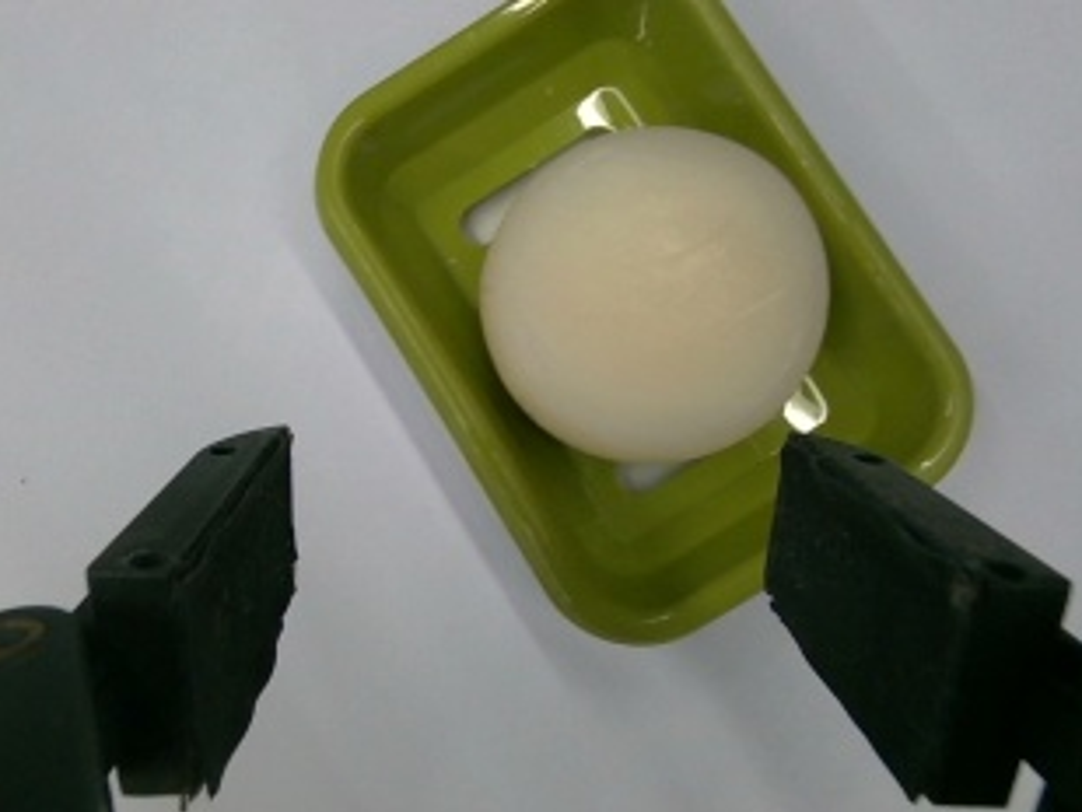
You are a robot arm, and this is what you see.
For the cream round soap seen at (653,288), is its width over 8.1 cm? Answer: no
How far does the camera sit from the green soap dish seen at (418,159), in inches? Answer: 6.9 in or so.
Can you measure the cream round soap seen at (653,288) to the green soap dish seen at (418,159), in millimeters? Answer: They're about 67 mm apart.
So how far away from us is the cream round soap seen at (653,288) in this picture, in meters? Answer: That's 0.138 m.
